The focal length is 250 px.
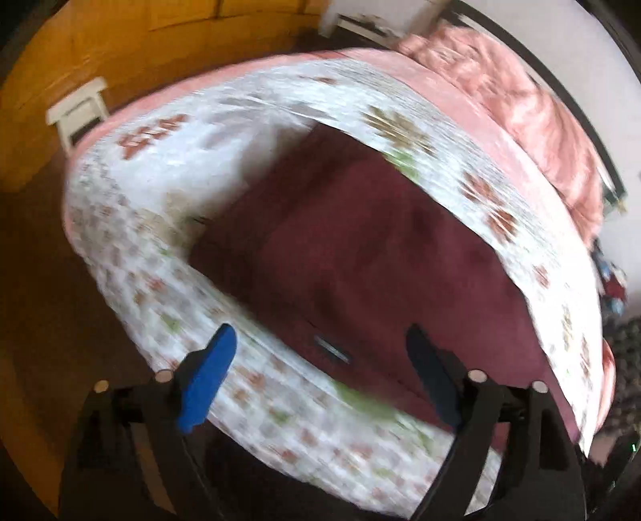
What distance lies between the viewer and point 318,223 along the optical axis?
0.19 m

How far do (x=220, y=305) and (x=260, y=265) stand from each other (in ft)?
0.14

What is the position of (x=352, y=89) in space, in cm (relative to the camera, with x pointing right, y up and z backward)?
(5.7, 33.0, -38.1)

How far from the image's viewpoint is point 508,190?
450 mm

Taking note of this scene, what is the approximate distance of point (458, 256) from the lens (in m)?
0.24

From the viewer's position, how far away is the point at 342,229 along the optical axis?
0.638 feet

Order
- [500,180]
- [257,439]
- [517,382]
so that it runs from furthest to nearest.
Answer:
[500,180] > [517,382] > [257,439]

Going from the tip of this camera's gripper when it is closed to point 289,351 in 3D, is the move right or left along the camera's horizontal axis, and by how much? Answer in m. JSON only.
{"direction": "left", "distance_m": 0.024}

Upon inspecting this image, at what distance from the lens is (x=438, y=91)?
2.022 feet

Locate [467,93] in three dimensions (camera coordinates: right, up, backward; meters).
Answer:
(0.680, 0.796, -0.795)

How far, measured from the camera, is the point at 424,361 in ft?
0.28

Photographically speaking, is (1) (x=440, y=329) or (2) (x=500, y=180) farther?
(2) (x=500, y=180)

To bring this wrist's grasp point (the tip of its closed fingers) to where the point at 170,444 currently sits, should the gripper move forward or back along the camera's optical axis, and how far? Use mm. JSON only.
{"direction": "back", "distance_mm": 91}

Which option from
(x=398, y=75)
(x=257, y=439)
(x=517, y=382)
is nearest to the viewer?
(x=257, y=439)

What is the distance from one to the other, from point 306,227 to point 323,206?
25 mm

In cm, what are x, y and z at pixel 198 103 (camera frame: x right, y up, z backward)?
(-16.9, 21.8, -25.2)

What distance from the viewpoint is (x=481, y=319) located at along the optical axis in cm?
22.3

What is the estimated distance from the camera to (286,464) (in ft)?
0.43

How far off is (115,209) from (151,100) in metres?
0.24

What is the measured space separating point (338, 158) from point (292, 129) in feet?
0.33

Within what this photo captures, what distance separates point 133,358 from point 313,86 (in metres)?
0.45

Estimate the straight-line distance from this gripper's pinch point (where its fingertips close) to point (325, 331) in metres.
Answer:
0.04

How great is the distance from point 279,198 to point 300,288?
7.4 centimetres

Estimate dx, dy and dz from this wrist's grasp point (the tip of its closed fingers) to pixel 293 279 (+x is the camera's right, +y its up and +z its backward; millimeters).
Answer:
(-20, 24, -39)

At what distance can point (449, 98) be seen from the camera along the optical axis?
632mm

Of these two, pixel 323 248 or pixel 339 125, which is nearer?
pixel 323 248

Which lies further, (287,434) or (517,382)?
(517,382)
